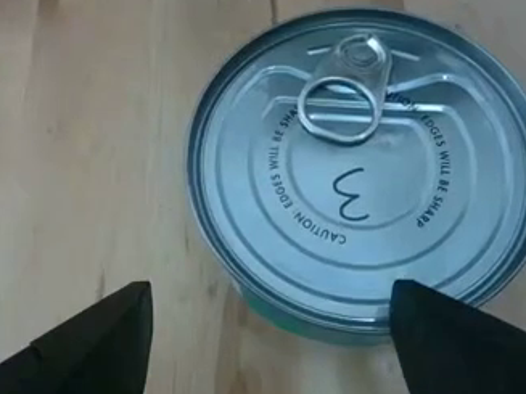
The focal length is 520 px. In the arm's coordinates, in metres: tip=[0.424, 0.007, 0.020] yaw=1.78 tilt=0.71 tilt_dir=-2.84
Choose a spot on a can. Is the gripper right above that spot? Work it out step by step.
Can: pixel (369, 156)
Where the gripper would land: (276, 307)
Offset right in the picture ≈ 0.024 m
Offset up in the picture ≈ 0.038 m
Picture right, in the arm's axes = (cos(yaw), sin(yaw)) = (cos(1.78), sin(1.78)) = (-0.208, 0.978)
Picture up, in the arm's axes = (-sin(yaw), cos(yaw)) = (-0.978, -0.208)
Move = offset right · picture right + offset up · picture up = 0.024 · (-0.208, 0.978) + 0.038 · (-0.978, -0.208) = (-0.042, 0.016) m
Goal = tip + move = (0.424, 0.007) + (-0.042, 0.016) = (0.382, 0.023) m
Length of the move = √((-0.042)² + 0.016²) = 0.045 m
Lined up (within 0.02 m)? 0.045 ≥ 0.02, so no
